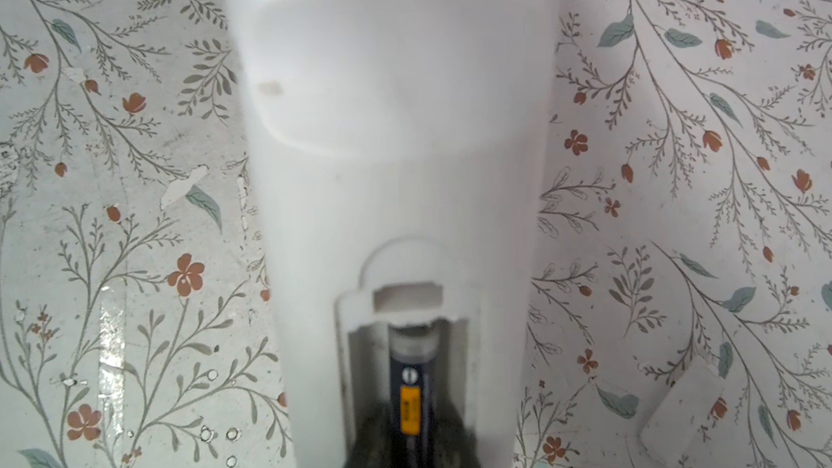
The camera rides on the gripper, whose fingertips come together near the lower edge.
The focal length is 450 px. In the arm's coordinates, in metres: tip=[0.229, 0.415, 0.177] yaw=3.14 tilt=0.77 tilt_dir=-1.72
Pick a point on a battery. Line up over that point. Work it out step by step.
Battery: at (411, 388)
Going straight down, the gripper lands at: (409, 444)
Offset right in the image ≈ -0.002 m
Offset up in the image ≈ 0.012 m
Image right, in the arm's axes = (cos(yaw), sin(yaw)) = (cos(3.14), sin(3.14)) = (-1.000, 0.002)
Image up, in the arm's axes = (-sin(yaw), cos(yaw)) = (-0.002, -1.000)
Move = offset right × image right + offset up × image up = -0.002 × (-1.000, 0.002) + 0.012 × (-0.002, -1.000) = (0.002, -0.012) m
Goal = tip + move = (0.229, 0.415) + (0.002, -0.012) = (0.231, 0.403) m
Length of the move = √(0.002² + (-0.012)²) = 0.012 m
Lined up to begin with (within 0.02 m)? 0.012 < 0.02, so yes
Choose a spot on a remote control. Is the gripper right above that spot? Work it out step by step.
Remote control: at (387, 78)
Going straight down, the gripper lands at: (409, 444)
Offset right in the image ≈ -0.010 m
Offset up in the image ≈ 0.052 m
Image right, in the arm's axes = (cos(yaw), sin(yaw)) = (cos(3.14), sin(3.14)) = (-1.000, 0.002)
Image up, in the arm's axes = (-sin(yaw), cos(yaw)) = (-0.002, -1.000)
Move = offset right × image right + offset up × image up = -0.010 × (-1.000, 0.002) + 0.052 × (-0.002, -1.000) = (0.010, -0.052) m
Goal = tip + move = (0.229, 0.415) + (0.010, -0.052) = (0.239, 0.363) m
Length of the move = √(0.010² + (-0.052)²) = 0.053 m
Lined up (within 0.02 m)? 0.053 ≥ 0.02, so no
